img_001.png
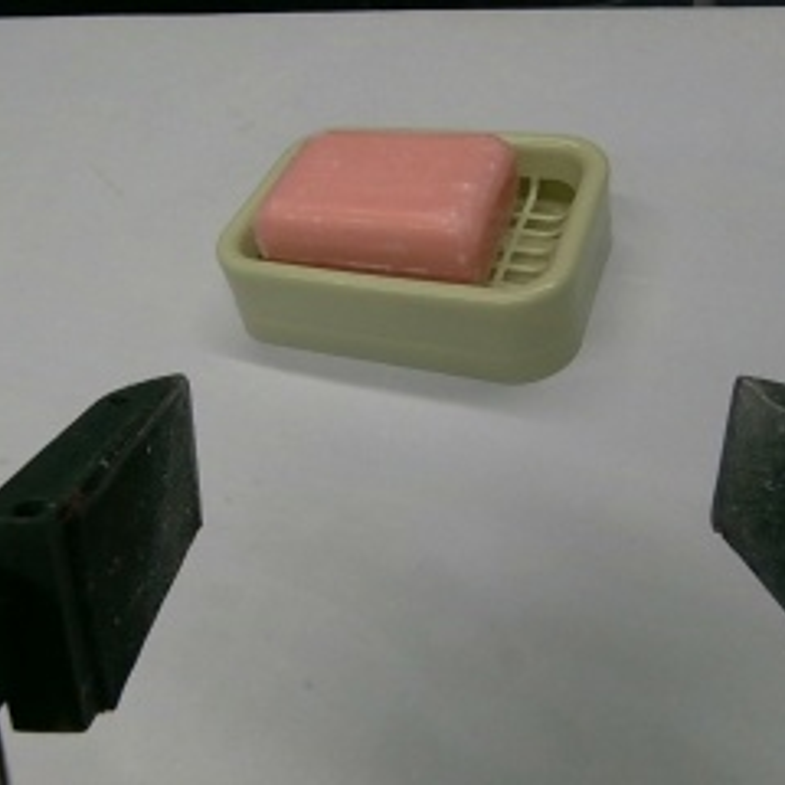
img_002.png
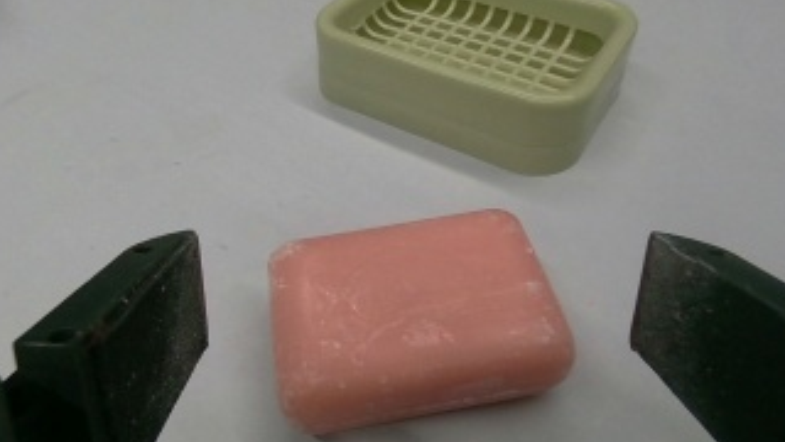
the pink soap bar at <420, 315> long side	75 millimetres
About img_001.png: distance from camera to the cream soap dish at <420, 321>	215 millimetres
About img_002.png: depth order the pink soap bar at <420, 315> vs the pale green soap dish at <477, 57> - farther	The pale green soap dish
